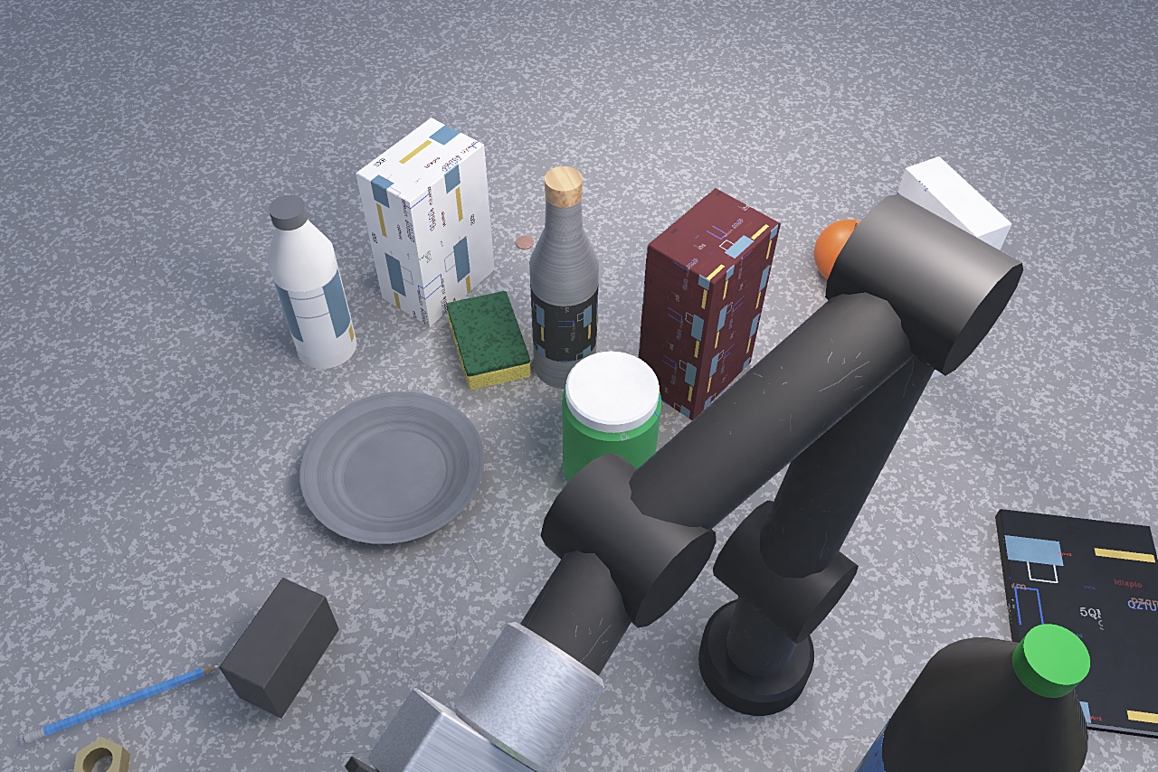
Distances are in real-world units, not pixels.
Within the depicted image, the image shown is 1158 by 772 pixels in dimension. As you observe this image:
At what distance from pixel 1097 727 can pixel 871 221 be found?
1.633 feet

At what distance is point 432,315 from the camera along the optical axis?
1.009 metres

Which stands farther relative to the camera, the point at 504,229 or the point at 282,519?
the point at 504,229

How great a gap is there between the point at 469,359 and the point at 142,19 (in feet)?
2.525

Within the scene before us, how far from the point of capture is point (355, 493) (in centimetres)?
89.1

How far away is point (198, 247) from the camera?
42.72 inches

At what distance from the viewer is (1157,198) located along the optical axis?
3.747 ft

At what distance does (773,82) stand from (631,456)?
2.132ft

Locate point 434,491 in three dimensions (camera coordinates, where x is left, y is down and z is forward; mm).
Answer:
(126, 92, 893)

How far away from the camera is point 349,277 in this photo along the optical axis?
1.058m

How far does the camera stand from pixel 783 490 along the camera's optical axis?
62.3 cm

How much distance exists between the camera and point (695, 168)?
3.836ft

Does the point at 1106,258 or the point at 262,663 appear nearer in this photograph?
the point at 262,663

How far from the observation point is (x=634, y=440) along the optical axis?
817 millimetres

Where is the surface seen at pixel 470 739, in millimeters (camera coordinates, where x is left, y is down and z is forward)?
(52, 170, 491)

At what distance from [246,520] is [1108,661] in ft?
2.323

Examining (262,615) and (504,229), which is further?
(504,229)
